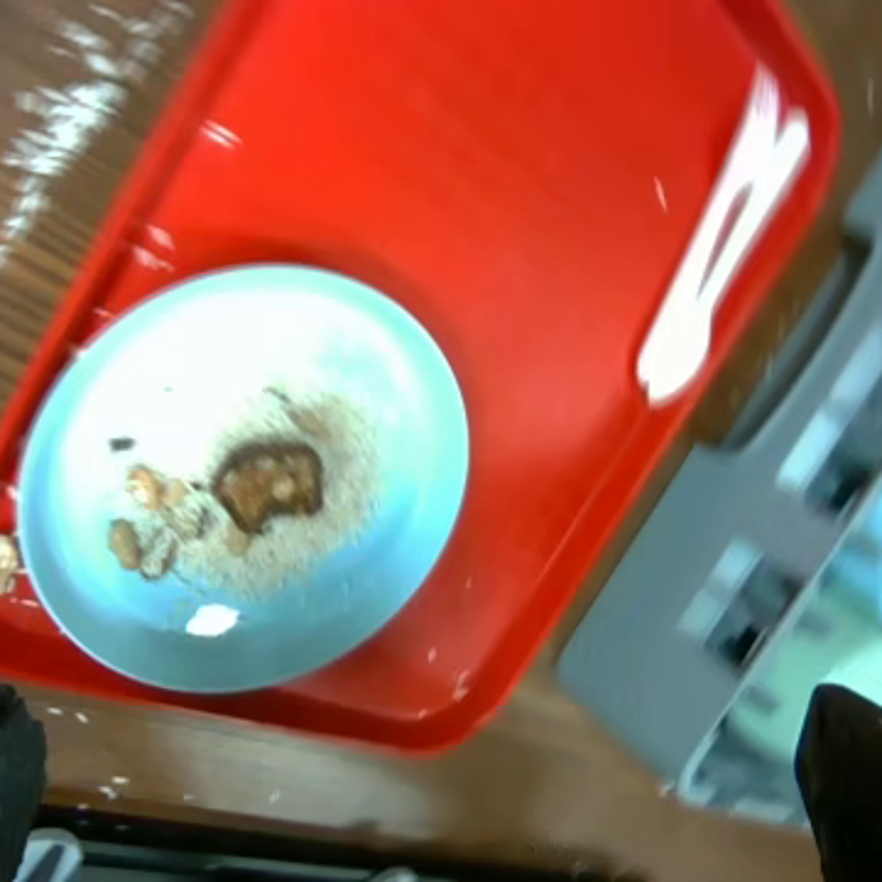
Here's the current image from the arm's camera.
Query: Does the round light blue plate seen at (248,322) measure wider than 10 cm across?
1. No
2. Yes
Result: 2
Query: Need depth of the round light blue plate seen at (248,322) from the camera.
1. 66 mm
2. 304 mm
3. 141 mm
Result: 2
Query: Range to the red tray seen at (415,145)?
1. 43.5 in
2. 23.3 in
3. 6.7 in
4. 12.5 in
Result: 4
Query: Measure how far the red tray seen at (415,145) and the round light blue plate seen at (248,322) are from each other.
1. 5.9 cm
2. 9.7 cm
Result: 2
